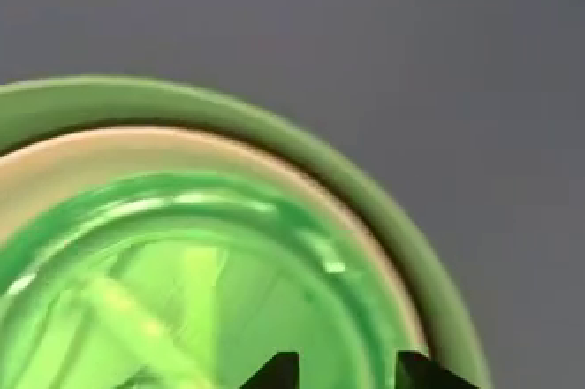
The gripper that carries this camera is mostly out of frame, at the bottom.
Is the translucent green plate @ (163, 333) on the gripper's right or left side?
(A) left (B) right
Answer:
A
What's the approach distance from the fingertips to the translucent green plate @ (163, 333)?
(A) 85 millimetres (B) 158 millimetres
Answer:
A
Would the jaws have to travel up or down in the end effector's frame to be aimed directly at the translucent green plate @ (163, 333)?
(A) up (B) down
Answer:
B
